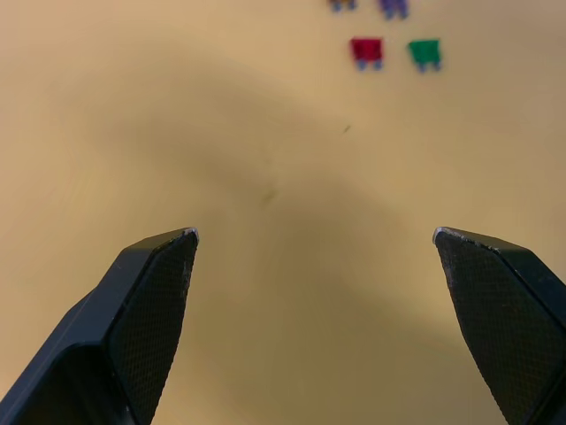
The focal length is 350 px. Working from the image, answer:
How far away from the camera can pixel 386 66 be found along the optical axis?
0.191 metres

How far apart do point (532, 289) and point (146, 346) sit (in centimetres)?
7.5

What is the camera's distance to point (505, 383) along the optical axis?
0.070m

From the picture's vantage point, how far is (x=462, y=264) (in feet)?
0.290

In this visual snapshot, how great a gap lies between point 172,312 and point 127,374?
0.067ft

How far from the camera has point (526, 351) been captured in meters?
0.063

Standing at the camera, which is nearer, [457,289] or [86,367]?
[86,367]

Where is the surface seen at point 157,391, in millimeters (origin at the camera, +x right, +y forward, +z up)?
(-26, 72, -38)

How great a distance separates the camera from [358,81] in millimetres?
184

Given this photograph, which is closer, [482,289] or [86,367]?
[86,367]

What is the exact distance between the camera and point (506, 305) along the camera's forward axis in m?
0.070

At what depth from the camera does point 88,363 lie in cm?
5.5

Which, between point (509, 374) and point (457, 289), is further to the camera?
point (457, 289)

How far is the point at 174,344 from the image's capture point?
0.267 feet

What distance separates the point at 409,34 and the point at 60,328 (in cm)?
21.7

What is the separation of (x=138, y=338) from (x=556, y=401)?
2.94 inches

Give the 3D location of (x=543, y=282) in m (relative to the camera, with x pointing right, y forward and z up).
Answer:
(0.051, 0.066, -0.014)

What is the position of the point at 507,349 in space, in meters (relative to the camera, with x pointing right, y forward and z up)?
(0.045, 0.069, -0.028)

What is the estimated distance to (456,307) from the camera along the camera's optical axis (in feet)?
0.299

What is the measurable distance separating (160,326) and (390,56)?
0.185 m
